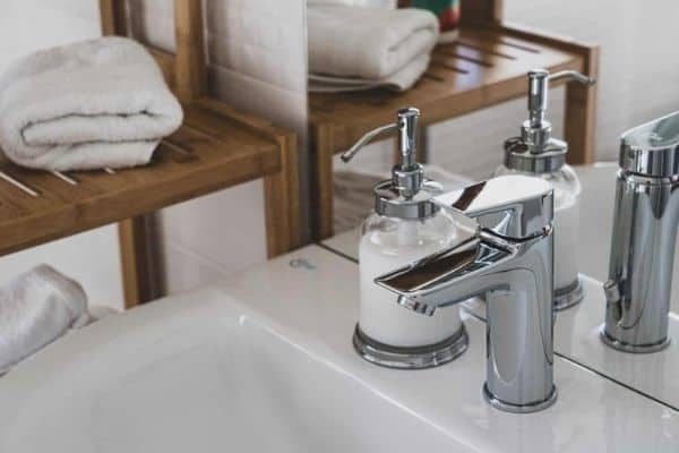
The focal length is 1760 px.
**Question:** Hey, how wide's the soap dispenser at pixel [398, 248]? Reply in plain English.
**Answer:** That'd be about 7 cm.

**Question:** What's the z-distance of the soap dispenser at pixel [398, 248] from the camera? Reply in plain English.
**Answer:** Its depth is about 123 cm.

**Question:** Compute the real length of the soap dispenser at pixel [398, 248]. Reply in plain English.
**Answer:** I make the soap dispenser at pixel [398, 248] about 18 cm.

